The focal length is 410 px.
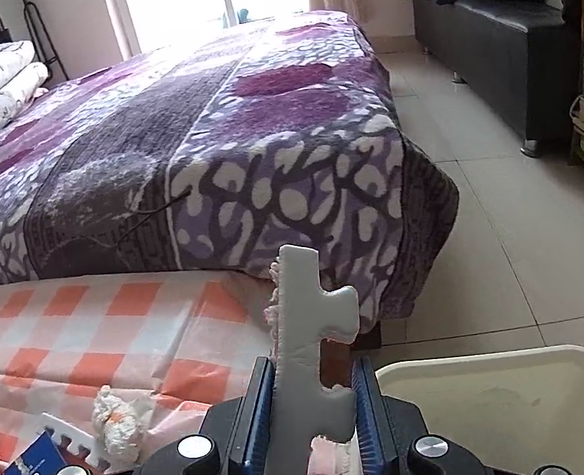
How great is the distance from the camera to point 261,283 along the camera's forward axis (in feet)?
1.642

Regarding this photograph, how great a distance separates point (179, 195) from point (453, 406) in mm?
377

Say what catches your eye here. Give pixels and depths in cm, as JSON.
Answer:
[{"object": "white bin", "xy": [567, 434], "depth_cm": 29.5}, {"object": "tissue wad", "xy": [118, 421], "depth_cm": 27.5}, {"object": "grey foam mat strip", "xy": [304, 421], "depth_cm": 10.3}, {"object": "black bench", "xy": [502, 30], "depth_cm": 91.6}]

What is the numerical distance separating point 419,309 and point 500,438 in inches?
13.43

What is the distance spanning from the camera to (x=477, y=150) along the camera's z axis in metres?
1.092

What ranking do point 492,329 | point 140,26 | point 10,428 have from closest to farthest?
point 10,428 < point 492,329 < point 140,26

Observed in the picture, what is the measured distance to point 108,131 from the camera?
2.215ft

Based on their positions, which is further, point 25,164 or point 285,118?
point 25,164

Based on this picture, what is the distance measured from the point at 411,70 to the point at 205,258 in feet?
5.655

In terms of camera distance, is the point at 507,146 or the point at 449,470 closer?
the point at 449,470

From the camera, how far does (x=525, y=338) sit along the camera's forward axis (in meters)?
0.582

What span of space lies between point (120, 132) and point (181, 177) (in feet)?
0.866

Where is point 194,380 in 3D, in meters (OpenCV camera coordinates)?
(-0.088, 0.125, 0.340)

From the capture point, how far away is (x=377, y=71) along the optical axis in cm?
73.4

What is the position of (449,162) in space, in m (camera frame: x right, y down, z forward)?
(0.433, -0.213, 1.060)

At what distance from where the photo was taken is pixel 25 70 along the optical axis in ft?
5.144

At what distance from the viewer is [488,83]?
1.156 m

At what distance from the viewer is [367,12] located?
206.7 centimetres
